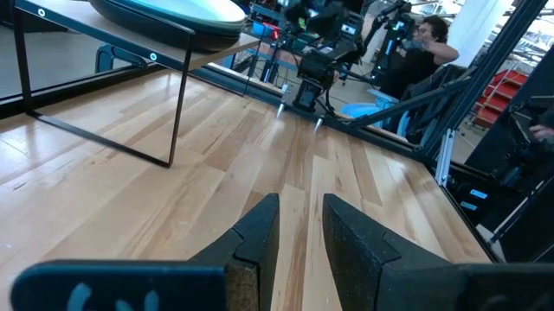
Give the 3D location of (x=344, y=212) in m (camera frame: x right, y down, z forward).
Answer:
(0.020, 0.017, 0.086)

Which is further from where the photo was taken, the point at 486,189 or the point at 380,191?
the point at 486,189

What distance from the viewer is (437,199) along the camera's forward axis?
1.959 feet

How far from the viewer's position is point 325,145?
0.64 meters

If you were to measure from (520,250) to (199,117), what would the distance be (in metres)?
2.59

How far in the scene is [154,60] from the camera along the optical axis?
307mm

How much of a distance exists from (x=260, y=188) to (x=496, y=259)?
1.348 feet

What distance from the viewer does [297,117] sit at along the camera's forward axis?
74.1 centimetres

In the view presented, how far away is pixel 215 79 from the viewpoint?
0.75m

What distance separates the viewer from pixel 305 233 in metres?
0.36

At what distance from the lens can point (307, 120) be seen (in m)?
0.75

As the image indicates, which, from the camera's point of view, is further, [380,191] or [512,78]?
[512,78]

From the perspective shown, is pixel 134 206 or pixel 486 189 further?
pixel 486 189

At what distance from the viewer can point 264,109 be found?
27.82 inches

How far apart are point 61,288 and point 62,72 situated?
3099 mm

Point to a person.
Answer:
(429, 34)

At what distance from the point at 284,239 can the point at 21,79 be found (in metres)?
0.39

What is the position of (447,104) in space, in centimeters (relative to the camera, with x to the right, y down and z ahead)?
(42.7, -13.5, 70.6)
